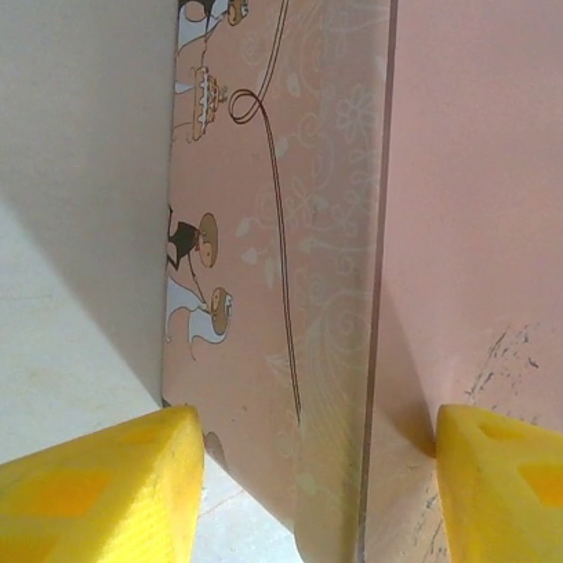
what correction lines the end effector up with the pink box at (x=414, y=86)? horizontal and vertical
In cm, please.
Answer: 2 right, then 6 up
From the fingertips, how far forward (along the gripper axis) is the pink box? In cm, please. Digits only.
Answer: 2
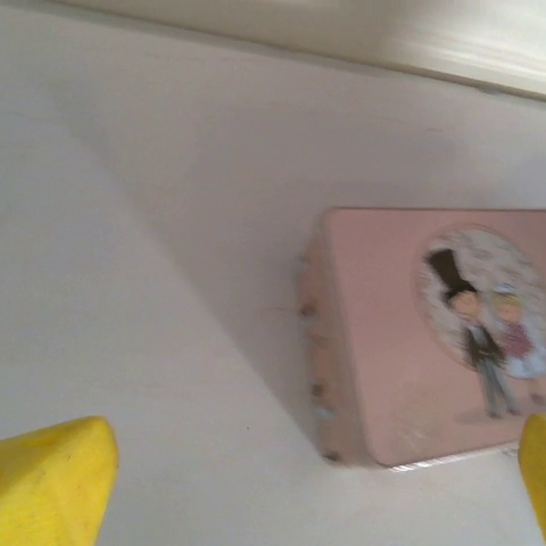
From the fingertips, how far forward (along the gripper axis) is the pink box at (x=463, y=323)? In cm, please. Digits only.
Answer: 20
